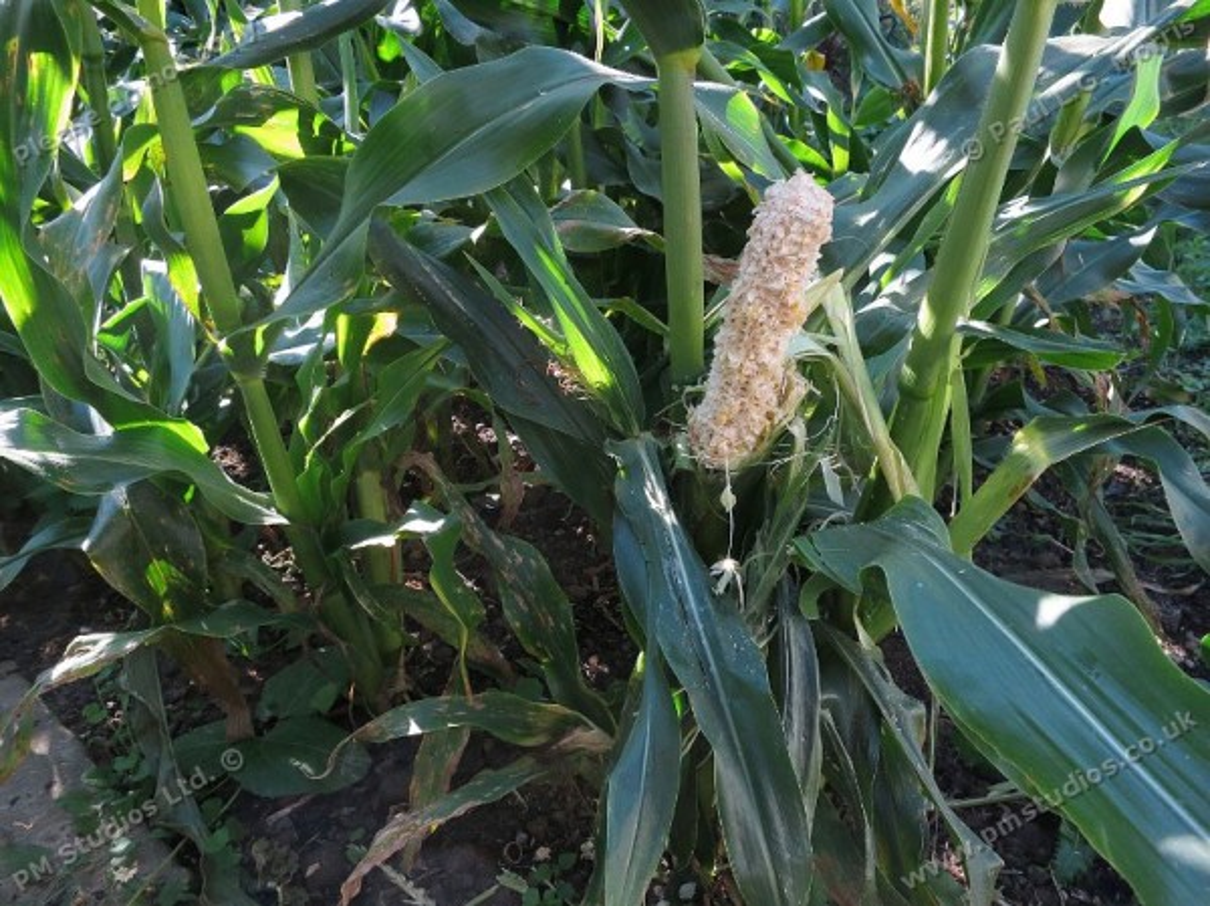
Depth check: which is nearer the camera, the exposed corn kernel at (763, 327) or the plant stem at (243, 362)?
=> the exposed corn kernel
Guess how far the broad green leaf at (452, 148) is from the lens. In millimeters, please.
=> 933 mm
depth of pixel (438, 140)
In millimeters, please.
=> 930 mm
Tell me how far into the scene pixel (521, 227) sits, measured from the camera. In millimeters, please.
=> 987 mm
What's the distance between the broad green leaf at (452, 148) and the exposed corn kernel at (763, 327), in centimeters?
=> 23.7 cm
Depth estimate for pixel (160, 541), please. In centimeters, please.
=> 117.5 cm
